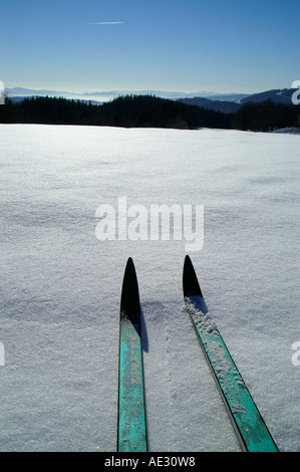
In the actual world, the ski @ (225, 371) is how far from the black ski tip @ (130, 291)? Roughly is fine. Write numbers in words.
forty-four centimetres
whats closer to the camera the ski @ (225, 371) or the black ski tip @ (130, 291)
the ski
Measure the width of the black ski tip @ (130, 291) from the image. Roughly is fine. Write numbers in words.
six centimetres
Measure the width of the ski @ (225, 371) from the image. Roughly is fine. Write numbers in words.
six centimetres
